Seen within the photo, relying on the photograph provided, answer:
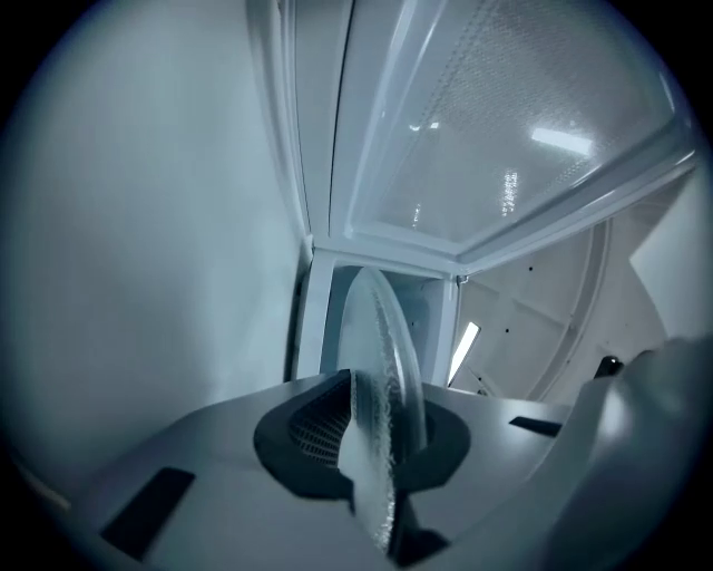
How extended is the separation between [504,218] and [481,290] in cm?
331.1

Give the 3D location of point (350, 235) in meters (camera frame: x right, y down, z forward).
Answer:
(-0.007, -0.053, 0.173)

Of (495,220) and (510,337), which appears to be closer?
(495,220)

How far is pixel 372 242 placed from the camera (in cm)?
17.8

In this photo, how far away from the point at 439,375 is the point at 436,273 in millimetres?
157

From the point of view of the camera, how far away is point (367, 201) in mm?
130

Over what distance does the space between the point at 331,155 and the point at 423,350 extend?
0.978 feet

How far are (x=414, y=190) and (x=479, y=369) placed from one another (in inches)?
128.40

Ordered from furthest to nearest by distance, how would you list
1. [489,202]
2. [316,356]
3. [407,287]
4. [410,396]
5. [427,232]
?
[407,287], [316,356], [427,232], [489,202], [410,396]

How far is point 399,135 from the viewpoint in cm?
7.5

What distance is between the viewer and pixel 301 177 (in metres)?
0.10

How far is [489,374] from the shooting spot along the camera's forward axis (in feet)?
6.75

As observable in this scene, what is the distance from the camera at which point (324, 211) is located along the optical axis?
0.445 ft

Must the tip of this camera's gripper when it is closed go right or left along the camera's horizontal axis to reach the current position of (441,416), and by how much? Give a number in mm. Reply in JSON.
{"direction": "right", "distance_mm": 25}

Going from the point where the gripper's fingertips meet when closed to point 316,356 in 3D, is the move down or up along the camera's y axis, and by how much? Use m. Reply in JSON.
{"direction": "down", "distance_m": 0.036}

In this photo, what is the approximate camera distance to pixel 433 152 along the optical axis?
0.267 feet

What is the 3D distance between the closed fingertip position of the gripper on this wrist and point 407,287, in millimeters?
287

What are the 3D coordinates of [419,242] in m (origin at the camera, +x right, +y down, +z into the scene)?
(0.070, -0.049, 0.181)

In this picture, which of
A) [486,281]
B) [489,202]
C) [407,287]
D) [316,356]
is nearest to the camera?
[489,202]

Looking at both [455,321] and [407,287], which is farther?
[407,287]

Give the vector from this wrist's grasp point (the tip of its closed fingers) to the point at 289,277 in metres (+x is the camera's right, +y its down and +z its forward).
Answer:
(-0.086, -0.063, 0.074)

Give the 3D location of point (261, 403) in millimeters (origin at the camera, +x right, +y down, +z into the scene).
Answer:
(-43, 53, 60)

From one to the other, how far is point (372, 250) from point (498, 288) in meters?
3.15

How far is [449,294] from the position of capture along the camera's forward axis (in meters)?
0.24

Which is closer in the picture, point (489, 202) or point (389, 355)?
point (389, 355)

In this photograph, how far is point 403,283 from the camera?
0.37m
